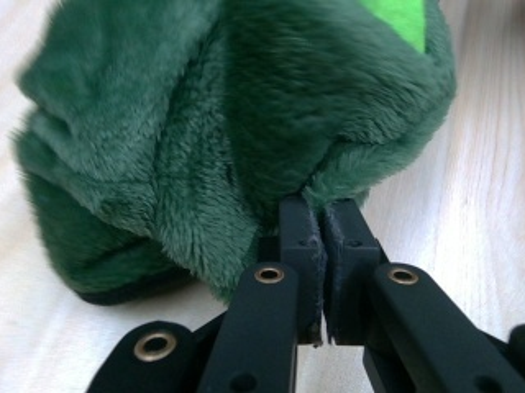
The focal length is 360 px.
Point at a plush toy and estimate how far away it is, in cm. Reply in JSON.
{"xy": [205, 140], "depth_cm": 9.3}
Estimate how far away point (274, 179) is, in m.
0.094
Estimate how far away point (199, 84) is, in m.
0.091
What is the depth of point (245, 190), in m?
0.096
